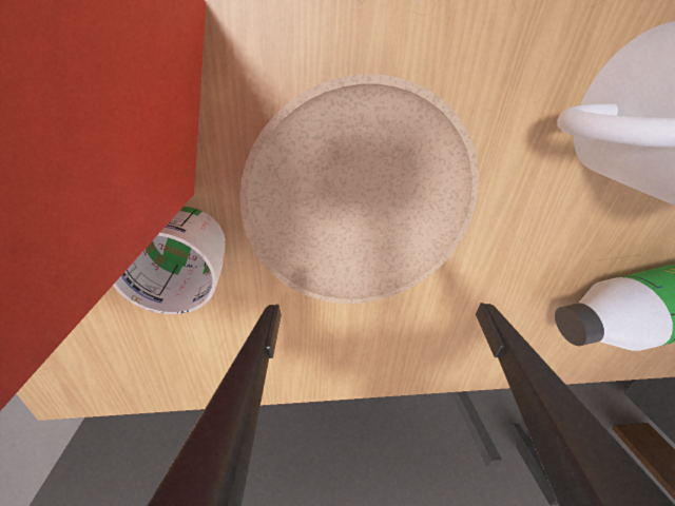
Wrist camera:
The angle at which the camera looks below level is 58 degrees.
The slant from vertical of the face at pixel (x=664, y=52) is 4 degrees.
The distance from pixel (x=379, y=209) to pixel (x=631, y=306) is 0.190 m.
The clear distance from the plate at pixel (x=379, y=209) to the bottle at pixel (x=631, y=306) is 0.112 m.
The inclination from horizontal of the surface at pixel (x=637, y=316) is 52 degrees.
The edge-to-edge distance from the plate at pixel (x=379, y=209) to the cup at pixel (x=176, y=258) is 0.016 m.
